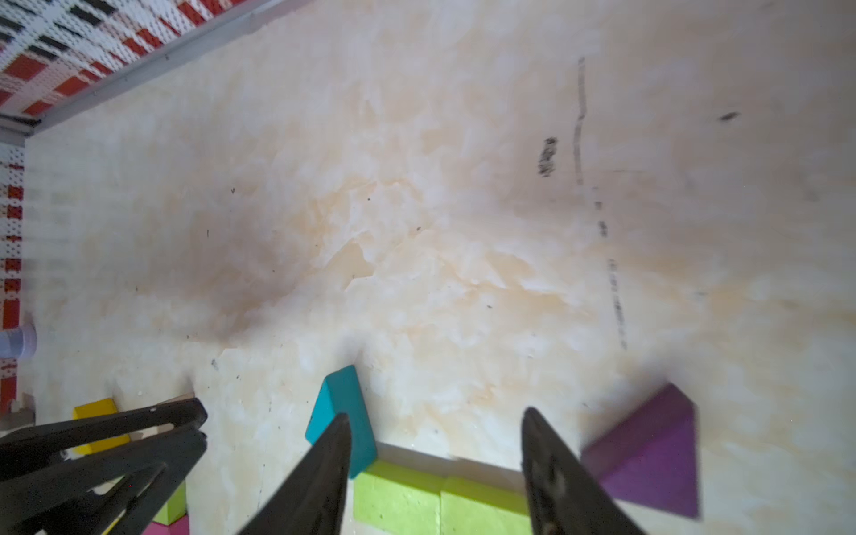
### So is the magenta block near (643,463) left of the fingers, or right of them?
right

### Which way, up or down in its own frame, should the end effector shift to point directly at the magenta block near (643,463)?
down

